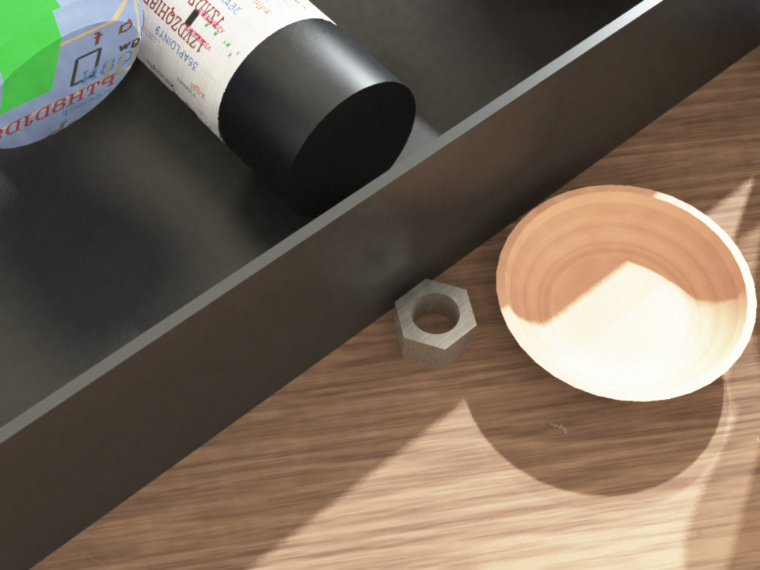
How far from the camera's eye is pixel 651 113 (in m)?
0.497

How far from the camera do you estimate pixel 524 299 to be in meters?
0.445

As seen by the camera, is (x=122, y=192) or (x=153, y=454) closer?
(x=153, y=454)

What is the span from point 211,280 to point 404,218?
3.30 inches

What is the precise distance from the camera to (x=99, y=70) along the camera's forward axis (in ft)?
1.406

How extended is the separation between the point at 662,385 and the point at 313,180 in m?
0.139

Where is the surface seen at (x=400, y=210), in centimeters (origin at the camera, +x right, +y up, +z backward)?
(0.7, 2.4, -40.7)

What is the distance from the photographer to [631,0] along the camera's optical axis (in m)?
0.537

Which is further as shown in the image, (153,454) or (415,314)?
(415,314)

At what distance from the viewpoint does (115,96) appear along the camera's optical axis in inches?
19.85

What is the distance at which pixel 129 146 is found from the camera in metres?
0.490

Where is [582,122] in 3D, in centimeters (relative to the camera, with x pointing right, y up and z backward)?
(7.3, 5.9, -45.7)

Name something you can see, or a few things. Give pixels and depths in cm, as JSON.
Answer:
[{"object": "bowl", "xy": [626, 293], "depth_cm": 45.3}]

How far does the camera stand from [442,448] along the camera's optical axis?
42.3 centimetres

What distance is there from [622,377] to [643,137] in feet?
0.371

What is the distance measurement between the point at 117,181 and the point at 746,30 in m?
0.256

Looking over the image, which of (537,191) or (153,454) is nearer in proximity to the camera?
(153,454)

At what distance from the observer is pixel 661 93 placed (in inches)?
19.28
